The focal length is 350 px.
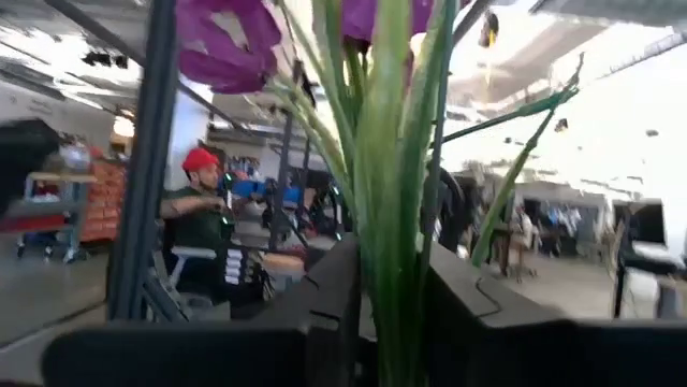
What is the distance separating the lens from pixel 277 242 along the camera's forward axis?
1.954 meters

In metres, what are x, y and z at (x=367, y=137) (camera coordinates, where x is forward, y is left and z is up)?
(0.095, -0.007, 0.015)

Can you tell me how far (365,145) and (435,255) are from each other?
0.034 metres

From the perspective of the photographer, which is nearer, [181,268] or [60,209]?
[181,268]

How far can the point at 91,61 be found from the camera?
396.4cm

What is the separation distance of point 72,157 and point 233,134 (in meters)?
1.614

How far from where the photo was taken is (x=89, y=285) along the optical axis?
10.651ft

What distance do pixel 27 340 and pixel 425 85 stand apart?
3.066 metres

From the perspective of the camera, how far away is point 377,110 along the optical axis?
0.308ft

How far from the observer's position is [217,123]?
397.1 centimetres

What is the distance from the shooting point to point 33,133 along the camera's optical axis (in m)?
0.417

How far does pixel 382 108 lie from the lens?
0.094 metres

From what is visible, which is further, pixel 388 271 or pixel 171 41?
pixel 171 41

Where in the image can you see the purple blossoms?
(220,48)

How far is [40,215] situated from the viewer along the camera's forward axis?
3.335m

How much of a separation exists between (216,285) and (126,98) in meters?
3.439

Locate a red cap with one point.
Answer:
(199,159)

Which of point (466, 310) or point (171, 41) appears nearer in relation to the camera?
point (466, 310)

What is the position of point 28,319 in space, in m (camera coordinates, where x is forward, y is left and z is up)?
(2.431, 2.210, -0.898)
